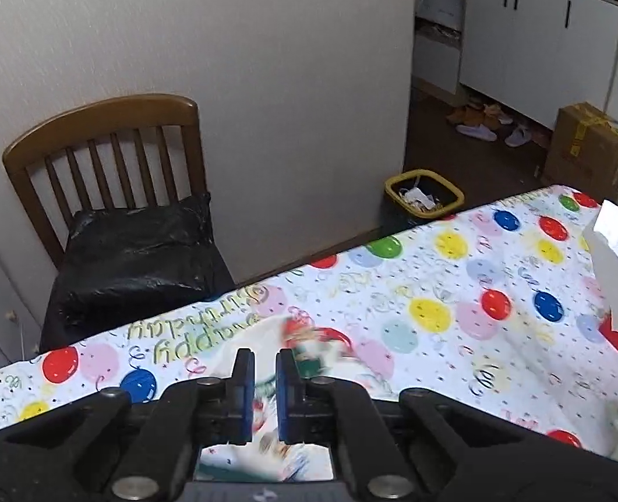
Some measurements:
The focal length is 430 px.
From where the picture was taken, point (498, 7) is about 2.016 m away.
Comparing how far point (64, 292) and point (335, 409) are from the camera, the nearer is point (335, 409).
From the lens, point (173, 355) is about 0.405 m away.
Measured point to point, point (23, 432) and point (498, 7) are 2.659 m apart.
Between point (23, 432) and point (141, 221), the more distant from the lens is point (141, 221).
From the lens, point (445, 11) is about 2.481 m away.
